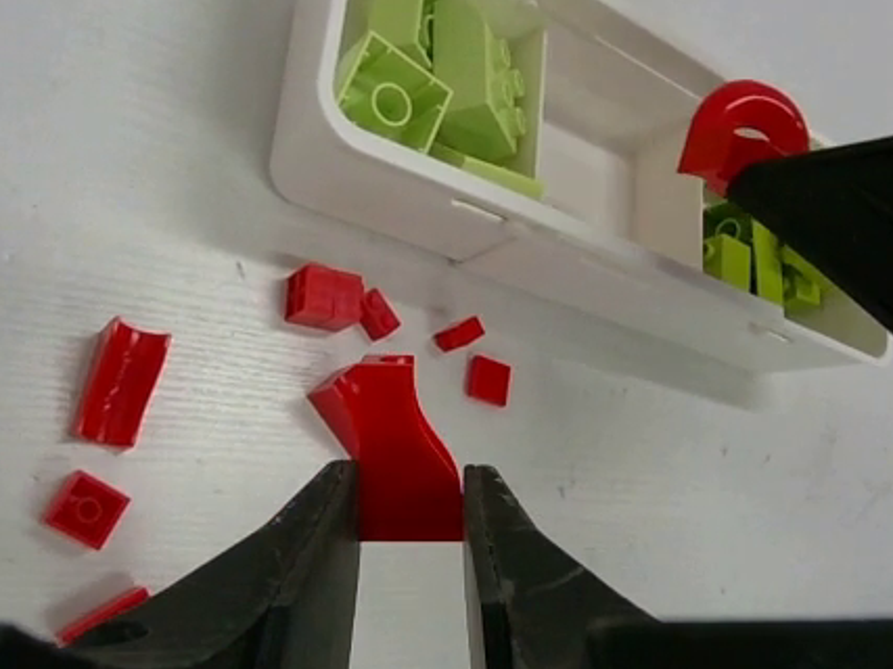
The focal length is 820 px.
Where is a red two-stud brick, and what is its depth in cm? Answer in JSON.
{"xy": [86, 506], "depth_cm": 21.6}
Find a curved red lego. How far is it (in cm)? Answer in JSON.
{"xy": [364, 402], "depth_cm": 14.3}
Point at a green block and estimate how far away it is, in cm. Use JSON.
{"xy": [390, 93], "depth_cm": 24.4}
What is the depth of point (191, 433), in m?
0.243
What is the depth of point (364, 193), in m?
0.250
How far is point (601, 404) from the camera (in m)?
0.341
